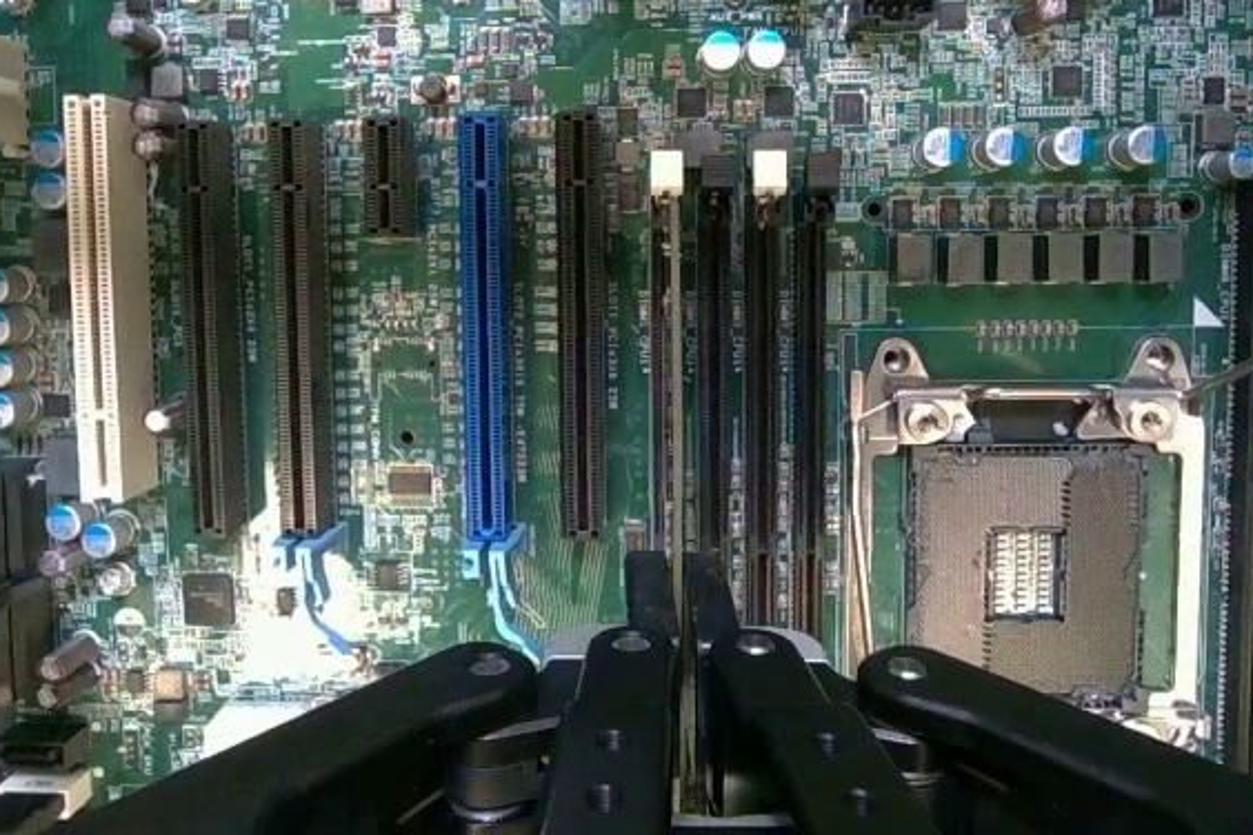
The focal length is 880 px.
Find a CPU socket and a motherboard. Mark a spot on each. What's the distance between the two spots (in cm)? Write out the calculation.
CPU socket: pixel (1034, 547), depth ≈ 18.8 cm
Motherboard: pixel (412, 411), depth ≈ 19.5 cm
Offset across the image ≈ 13.9 cm
Depth offset = 19.5 - 18.8 = 0.7 cm
Distance = sqrt(offset across the image^2 + depth offset^2) = sqrt(13.9^2 + 0.7^2) = 13.9 cm
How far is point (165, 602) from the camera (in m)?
0.200
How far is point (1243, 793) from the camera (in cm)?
7.6
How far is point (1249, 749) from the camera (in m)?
0.189
